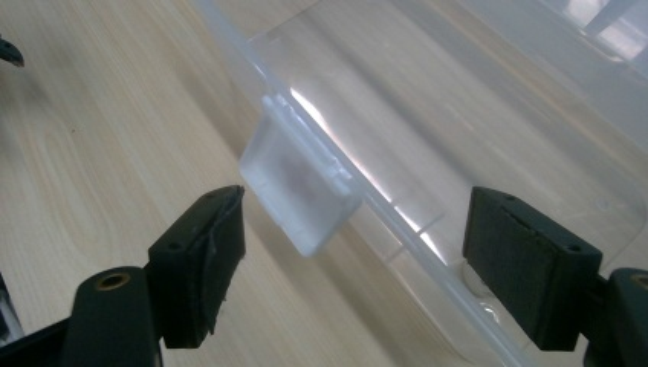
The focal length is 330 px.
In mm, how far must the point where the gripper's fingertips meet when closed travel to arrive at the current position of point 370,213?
127

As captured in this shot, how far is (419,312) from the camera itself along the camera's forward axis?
8.42 inches

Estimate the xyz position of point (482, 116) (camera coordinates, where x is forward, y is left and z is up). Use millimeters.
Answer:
(258, -124, 52)

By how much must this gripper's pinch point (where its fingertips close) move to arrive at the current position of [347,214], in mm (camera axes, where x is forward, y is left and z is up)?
(40, -2, -8)

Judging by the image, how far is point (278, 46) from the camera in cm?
28.6

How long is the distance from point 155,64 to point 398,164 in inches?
8.75

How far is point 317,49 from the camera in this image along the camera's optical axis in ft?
0.931

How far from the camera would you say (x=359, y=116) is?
26.1cm

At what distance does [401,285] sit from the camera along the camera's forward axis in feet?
0.721

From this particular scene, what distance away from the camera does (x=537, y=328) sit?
2.85 inches

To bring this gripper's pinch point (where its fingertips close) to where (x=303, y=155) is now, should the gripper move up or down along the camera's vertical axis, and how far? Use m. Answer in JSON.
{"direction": "up", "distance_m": 0.019}

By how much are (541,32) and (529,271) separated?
29.1 centimetres

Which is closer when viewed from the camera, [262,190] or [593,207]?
[262,190]

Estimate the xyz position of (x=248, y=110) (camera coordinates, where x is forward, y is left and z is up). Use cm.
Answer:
(26.7, 6.0, 5.8)

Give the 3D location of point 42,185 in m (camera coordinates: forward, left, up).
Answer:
(0.252, 0.215, -0.002)

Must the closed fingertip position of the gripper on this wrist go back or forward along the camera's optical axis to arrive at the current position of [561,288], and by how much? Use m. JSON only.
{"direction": "back", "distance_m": 0.044}

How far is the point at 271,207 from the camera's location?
183 millimetres

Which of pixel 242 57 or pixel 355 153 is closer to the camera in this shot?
pixel 355 153

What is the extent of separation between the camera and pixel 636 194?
23.4 centimetres

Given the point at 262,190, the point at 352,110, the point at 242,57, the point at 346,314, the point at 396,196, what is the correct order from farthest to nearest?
the point at 242,57 > the point at 352,110 > the point at 396,196 > the point at 346,314 > the point at 262,190

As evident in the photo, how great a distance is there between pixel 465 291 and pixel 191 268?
19.9 cm

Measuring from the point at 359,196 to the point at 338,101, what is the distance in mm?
143

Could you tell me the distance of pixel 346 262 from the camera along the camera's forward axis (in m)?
0.226

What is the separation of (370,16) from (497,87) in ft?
0.409

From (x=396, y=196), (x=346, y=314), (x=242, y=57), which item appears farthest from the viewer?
(x=242, y=57)

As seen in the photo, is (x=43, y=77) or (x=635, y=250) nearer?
(x=635, y=250)

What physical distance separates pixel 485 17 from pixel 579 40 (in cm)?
7.9
